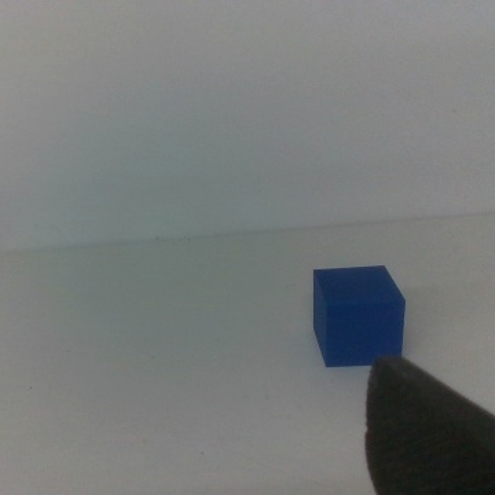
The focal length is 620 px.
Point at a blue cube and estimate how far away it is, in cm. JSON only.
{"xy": [356, 294], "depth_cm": 40.4}
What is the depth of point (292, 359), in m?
0.436
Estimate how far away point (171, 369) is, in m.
0.441
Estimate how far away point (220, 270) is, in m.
0.570
